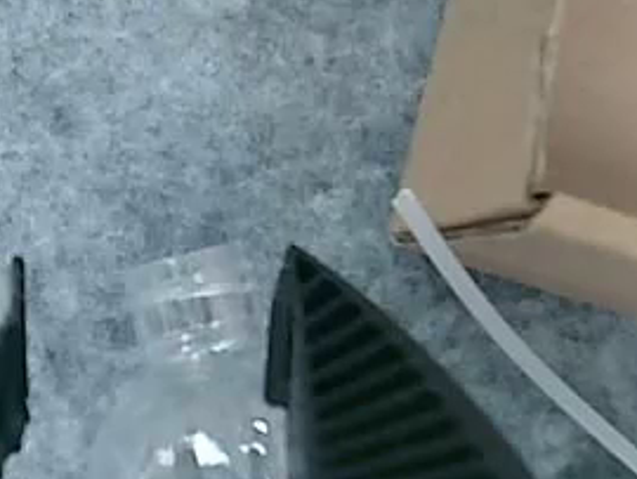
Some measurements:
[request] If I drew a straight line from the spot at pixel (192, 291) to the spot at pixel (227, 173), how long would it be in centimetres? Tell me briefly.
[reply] About 1.8 centimetres apart.
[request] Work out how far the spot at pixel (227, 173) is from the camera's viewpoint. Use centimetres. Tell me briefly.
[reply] Maybe 15.9 centimetres.
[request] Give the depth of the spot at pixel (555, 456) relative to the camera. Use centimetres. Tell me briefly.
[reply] Looks like 16.7 centimetres.
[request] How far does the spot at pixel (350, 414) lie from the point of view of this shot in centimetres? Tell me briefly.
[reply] I'd say 10.7 centimetres.
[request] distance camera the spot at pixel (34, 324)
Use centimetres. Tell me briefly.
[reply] Roughly 15.2 centimetres from the viewpoint.
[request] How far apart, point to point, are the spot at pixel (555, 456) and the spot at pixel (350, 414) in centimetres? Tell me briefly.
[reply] About 6.9 centimetres apart.
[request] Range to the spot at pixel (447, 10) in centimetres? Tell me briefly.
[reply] It's about 16.5 centimetres away.
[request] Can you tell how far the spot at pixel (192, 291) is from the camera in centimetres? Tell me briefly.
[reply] Roughly 15.7 centimetres.
